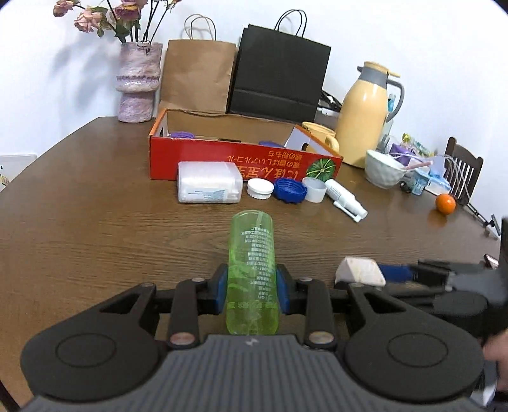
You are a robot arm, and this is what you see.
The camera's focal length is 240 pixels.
### To crop the orange at <445, 203> out of this picture while leaving the vase at <138, 82> in, which edge, right or left, should the crop come from?
right

### If a box is put right beside the orange at <445, 203> on its left-hand side in the picture, is it horizontally closer to the adapter at <359, 272> than the orange at <445, 203> is?
yes

### If this photo were mirrored left-to-right, would the vase at <138, 82> then appear to the left of the blue cap at <290, 189>?
no

